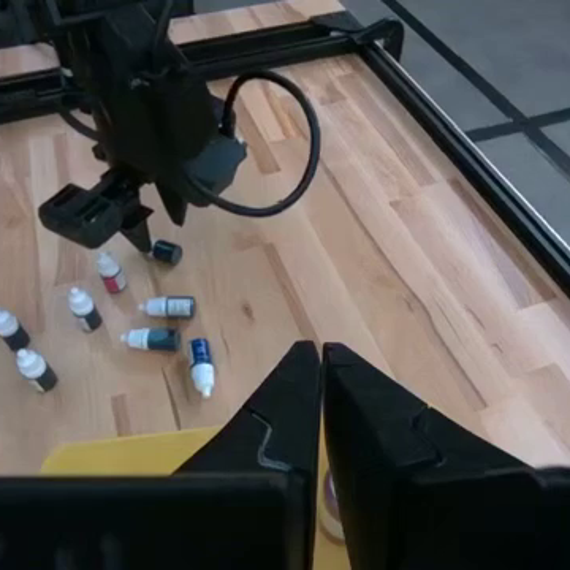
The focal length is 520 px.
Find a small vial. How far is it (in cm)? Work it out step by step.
Pixel: (174, 307)
Edge pixels: (138, 307), (193, 307)
Size in pixels = 193 - 138 = 55 px
Real size ≈ 5.0 cm
Distance = focal length × real size / size in pixels = 520 × 5.0 / 55 = 47.3 cm
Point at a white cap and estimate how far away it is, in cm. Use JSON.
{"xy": [30, 363], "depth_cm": 38.6}
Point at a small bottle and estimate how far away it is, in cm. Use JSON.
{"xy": [79, 300], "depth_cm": 42.0}
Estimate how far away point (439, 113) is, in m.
0.614
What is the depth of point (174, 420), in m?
0.396
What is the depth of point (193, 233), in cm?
51.6
